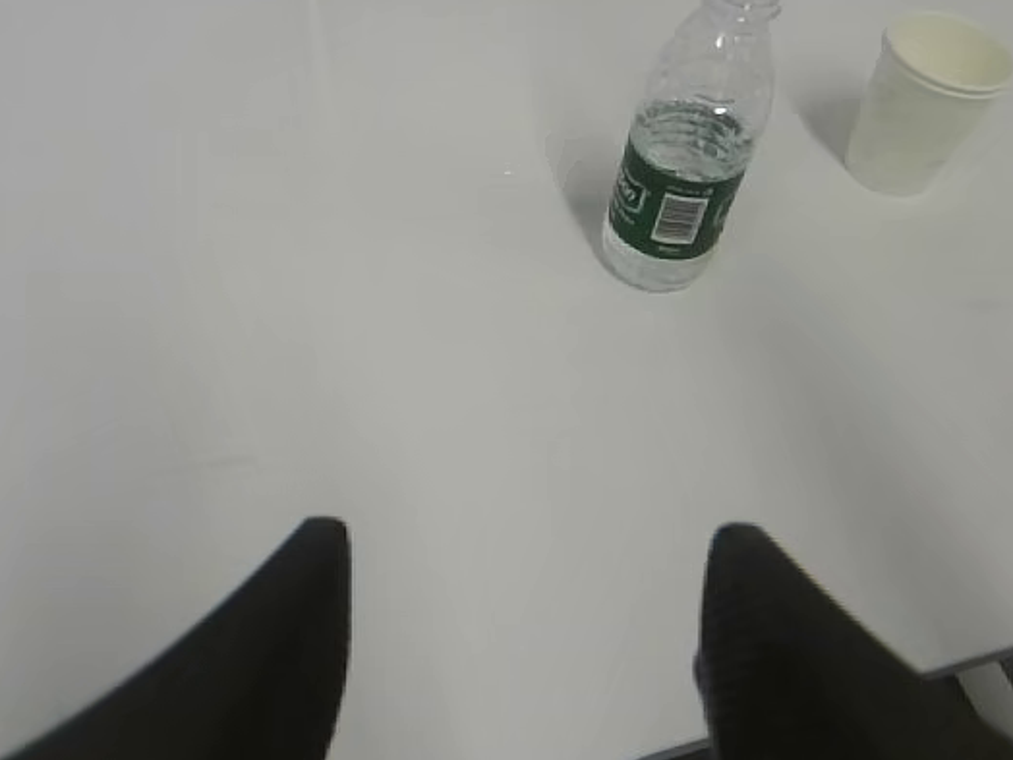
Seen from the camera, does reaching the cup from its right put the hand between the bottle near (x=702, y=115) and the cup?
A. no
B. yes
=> A
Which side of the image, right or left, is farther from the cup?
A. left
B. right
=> A
